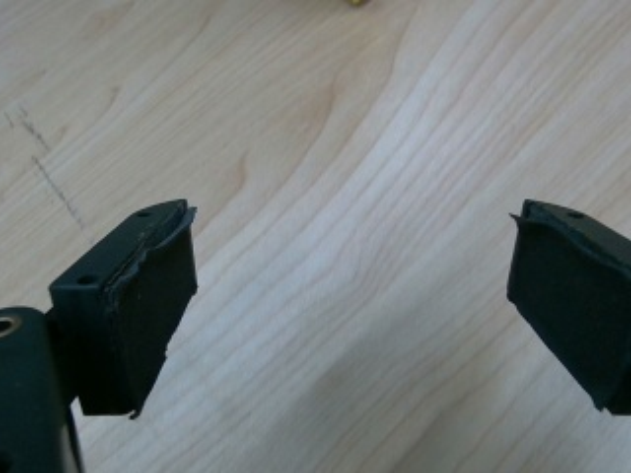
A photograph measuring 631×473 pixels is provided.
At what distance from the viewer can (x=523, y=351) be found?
12.1 centimetres

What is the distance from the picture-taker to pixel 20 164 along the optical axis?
0.215 m

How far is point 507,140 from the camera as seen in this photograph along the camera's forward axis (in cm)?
15.5

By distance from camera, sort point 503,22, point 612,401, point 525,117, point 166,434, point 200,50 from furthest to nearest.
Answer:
point 200,50 > point 503,22 > point 525,117 > point 166,434 > point 612,401

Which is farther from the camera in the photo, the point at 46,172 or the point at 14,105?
the point at 14,105

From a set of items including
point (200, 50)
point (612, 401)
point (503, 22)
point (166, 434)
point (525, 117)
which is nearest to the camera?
point (612, 401)

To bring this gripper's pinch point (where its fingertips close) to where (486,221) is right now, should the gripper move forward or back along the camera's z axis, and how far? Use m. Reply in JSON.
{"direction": "forward", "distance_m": 0.031}

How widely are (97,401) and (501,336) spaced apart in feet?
0.346

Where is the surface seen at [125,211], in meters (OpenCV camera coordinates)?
(-0.081, -0.010, 0.183)

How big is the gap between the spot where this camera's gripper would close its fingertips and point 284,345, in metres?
0.049

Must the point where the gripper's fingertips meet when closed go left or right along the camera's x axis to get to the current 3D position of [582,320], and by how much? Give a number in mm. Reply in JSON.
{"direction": "right", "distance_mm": 39}

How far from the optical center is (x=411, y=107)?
173mm

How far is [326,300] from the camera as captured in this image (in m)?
0.143

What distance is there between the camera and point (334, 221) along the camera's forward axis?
15.7cm

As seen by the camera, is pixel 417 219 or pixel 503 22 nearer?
pixel 417 219

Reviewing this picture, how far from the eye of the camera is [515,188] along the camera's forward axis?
0.146m

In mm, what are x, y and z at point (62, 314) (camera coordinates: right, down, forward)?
(-41, 12, 69)

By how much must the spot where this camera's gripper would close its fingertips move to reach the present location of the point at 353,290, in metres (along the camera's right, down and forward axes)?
(0.001, 0.016, 0.031)

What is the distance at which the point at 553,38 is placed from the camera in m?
0.172

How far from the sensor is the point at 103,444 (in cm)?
13.8

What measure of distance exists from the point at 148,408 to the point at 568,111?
0.180 meters

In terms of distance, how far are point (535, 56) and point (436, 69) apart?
1.53 inches

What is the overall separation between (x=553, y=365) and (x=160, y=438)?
0.119 metres

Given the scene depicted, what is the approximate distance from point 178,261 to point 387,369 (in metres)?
0.071

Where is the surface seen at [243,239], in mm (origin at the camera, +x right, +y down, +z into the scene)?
(-27, 1, 162)

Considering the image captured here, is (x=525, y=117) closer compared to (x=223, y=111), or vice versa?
(x=525, y=117)

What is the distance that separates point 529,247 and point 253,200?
0.346 feet
